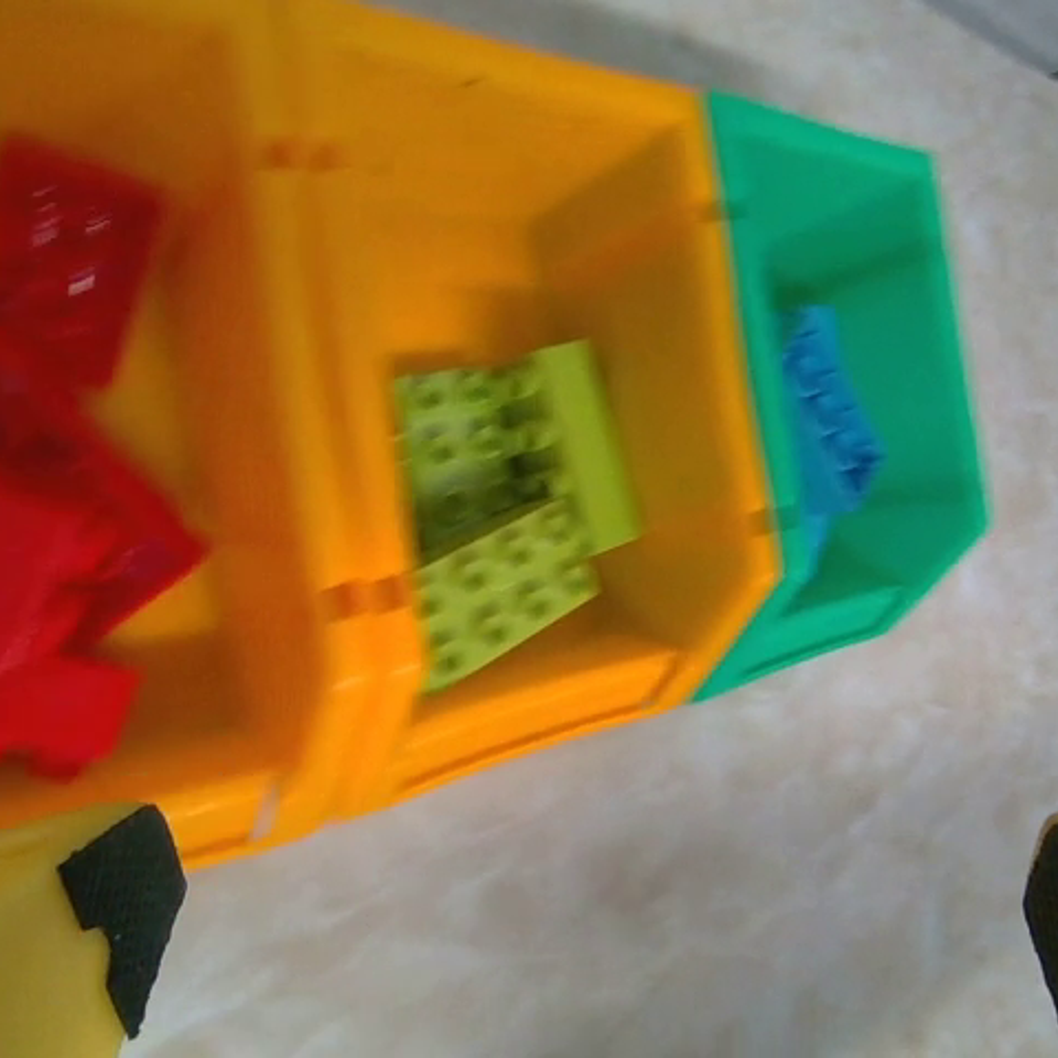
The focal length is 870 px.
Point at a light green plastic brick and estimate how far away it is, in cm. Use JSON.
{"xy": [490, 594], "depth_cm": 23.7}
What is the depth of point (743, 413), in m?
0.242
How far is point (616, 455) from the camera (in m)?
0.270
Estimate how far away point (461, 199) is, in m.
0.258
